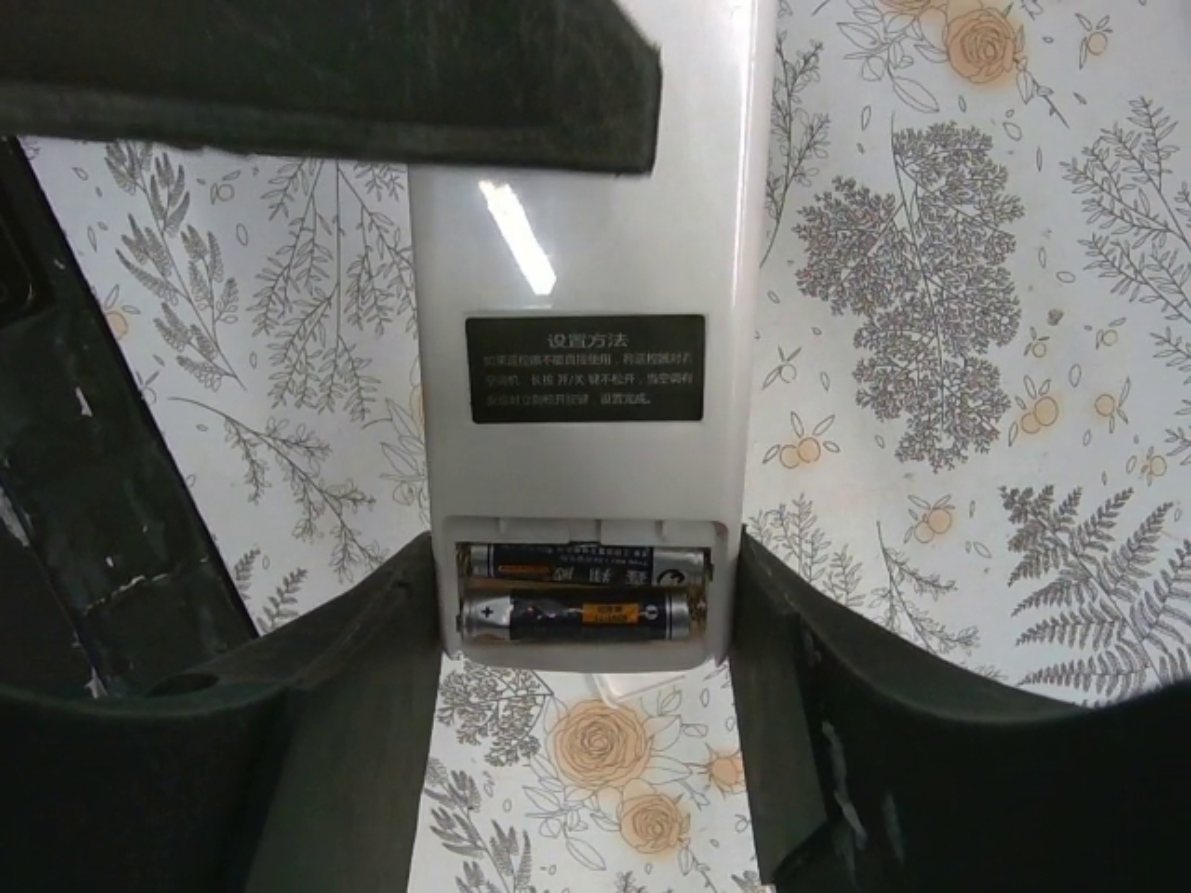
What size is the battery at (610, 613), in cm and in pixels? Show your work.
Real size ≈ 4.2 cm
Endpoints: (460, 613), (704, 613)
Size in pixels = 704 − 460 = 244 px
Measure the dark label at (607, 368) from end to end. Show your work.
Real size ≈ 3.6 cm
Endpoints: (470, 370), (704, 367)
Size in pixels = √((704 − 470)² + (370 − 367)²) = 234 px
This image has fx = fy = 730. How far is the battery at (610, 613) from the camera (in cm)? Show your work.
Depth = focal length × real size / size in pixels = 730 × 4.2 / 244 = 12.6 cm
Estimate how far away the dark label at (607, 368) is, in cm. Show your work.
Depth = focal length × real size / size in pixels = 730 × 3.6 / 234 = 11.2 cm
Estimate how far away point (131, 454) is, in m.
0.285
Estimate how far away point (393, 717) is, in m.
0.100
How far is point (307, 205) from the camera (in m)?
0.274
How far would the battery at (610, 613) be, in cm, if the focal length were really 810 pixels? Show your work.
Depth = focal length × real size / size in pixels = 810 × 4.2 / 244 = 13.9 cm
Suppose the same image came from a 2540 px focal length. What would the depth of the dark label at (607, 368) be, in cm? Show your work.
Depth = focal length × real size / size in pixels = 2540 × 3.6 / 234 = 39.1 cm
